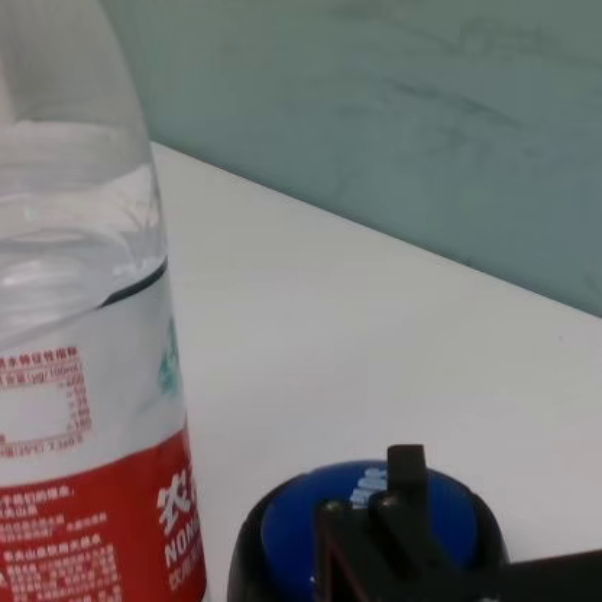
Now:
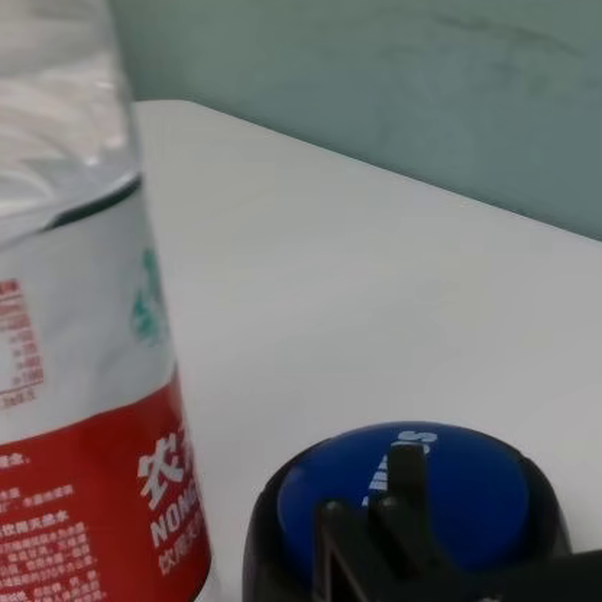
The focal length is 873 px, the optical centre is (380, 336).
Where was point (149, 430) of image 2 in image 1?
[168, 467]
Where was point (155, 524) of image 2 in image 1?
[168, 547]
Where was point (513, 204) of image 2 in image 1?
[461, 257]
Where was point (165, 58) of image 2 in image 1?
hidden
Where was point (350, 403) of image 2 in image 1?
[316, 441]
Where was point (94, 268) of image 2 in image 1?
[133, 336]
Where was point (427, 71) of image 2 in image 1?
[384, 133]
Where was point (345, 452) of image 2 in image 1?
[319, 486]
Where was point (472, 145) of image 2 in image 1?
[425, 202]
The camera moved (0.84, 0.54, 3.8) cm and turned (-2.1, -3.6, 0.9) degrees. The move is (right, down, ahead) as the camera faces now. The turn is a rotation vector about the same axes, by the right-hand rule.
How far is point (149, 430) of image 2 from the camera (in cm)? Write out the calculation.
Same point in image 1: (168, 467)
Lens distortion: small
Without the rotation = (168, 467) rotated by (2.1, 3.6, -0.9) degrees = (228, 436)
Shift in x = 228 - 149 = 79 px
Pixels from centre = 228 - 380 = -152 px
Depth = (focal length * move right - pixels from centre * move ahead) / shift = (873 * 0.84 - (-152) * 3.8) / 79 = (733.32 - (-577.6)) / 79 = 1310.92 / 79 = 16.6 cm
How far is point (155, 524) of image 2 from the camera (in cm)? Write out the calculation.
Same point in image 1: (168, 547)
Lens distortion: small
Without the rotation = (168, 547) rotated by (2.1, 3.6, -0.9) degrees = (230, 514)
Shift in x = 230 - 155 = 75 px
Pixels from centre = 230 - 380 = -150 px
Depth = (focal length * move right - pixels from centre * move ahead) / shift = (873 * 0.84 - (-150) * 3.8) / 75 = (733.32 - (-570)) / 75 = 1303.32 / 75 = 17.4 cm
